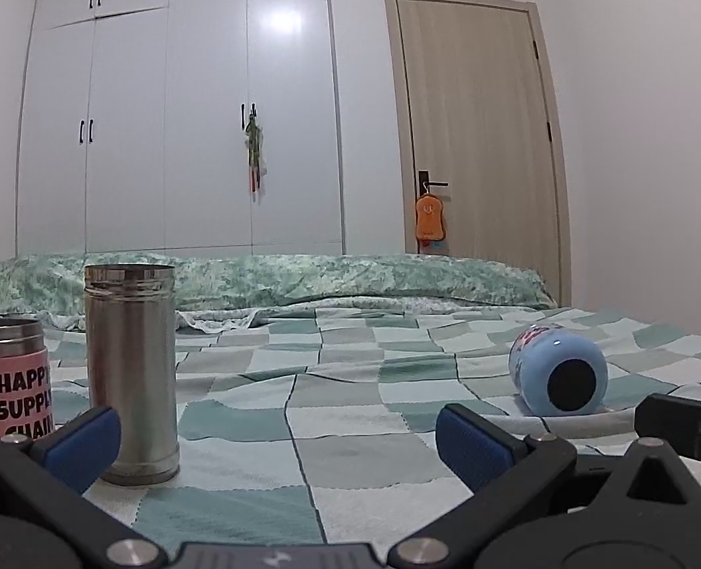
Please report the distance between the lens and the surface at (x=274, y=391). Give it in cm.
I'd say 54.7 centimeters.
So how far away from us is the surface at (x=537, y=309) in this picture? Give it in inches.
49.1 inches or so.
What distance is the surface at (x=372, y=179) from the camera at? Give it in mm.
The depth is 2414 millimeters.
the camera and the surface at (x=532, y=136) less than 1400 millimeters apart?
no
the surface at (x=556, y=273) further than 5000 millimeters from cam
no
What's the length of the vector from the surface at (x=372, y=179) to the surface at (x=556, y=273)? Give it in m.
It's about 1.113 meters.
